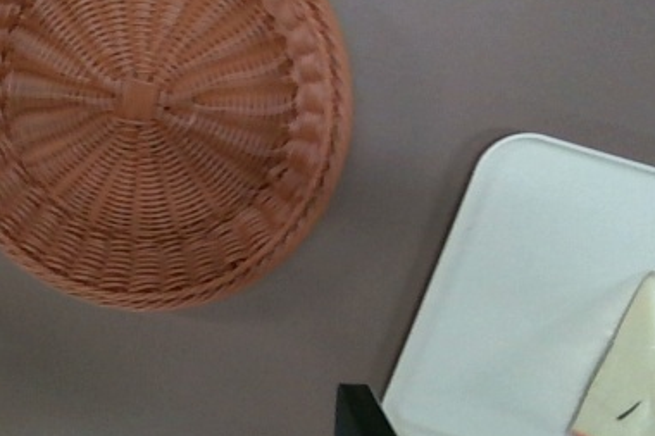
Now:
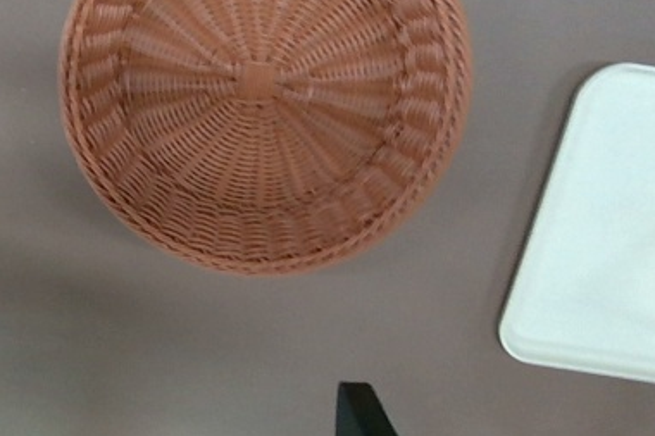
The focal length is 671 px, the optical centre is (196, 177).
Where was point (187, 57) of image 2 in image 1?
[71, 67]
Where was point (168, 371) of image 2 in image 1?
[29, 399]
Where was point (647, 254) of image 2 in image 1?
[548, 348]
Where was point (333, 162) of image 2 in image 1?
[213, 198]
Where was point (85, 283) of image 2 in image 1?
out of view
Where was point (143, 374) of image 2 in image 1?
[3, 399]
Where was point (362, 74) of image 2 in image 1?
[250, 108]
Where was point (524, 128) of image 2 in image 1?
[422, 190]
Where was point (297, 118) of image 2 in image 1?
[178, 145]
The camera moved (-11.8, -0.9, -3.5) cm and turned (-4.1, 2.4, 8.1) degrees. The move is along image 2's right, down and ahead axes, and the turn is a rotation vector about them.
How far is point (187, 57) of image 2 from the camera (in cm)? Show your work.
Match in image 1: (71, 67)
Lens distortion: small
Without the rotation = (71, 67) rotated by (4.1, -2.4, -8.1) degrees = (22, 37)
Parallax in x = 22 - 187 = -165 px
Pixels from centre = 22 - 196 = -174 px
Depth = (focal length × move right - pixels from centre × move ahead) / parallax = (671 × (-11.8) - (-174) × (-3.5)) / (-165) = (-7917.8 - 609) / (-165) = -8526.8 / (-165) = 51.7 cm
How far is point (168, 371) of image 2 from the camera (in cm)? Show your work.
Match in image 1: (29, 399)
Lens distortion: small
Without the rotation = (29, 399) rotated by (4.1, -2.4, -8.1) degrees = (32, 372)
Parallax in x = 32 - 168 = -136 px
Pixels from centre = 32 - 196 = -164 px
Depth = (focal length × move right - pixels from centre × move ahead) / parallax = (671 × (-11.8) - (-164) × (-3.5)) / (-136) = (-7917.8 - 574) / (-136) = -8491.8 / (-136) = 62.4 cm
